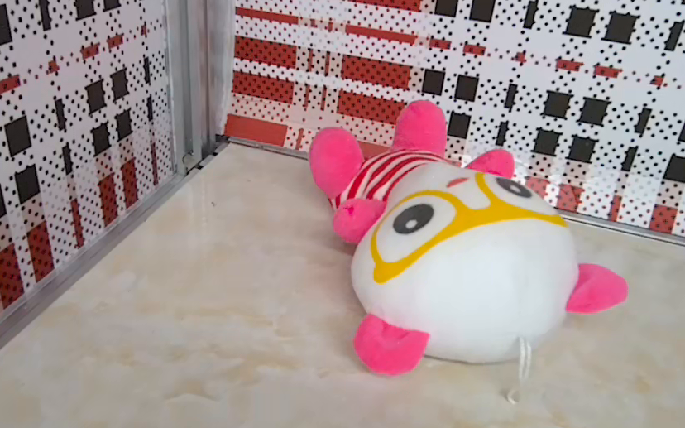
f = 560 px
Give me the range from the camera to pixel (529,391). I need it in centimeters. 31.1cm
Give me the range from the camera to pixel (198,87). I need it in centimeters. 53.3cm
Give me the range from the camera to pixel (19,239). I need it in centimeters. 37.6cm
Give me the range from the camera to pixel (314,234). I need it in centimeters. 41.0cm
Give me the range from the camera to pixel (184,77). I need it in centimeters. 52.0cm
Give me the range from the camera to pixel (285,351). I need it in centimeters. 31.3cm
